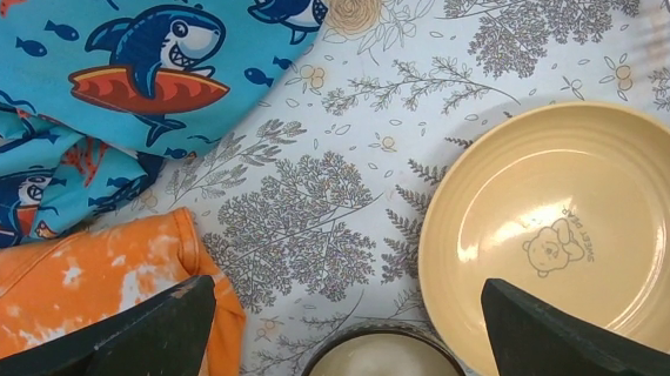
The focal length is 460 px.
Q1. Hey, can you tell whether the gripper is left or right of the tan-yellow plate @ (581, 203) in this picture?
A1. left

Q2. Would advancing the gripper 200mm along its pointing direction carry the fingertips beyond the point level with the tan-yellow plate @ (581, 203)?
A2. yes

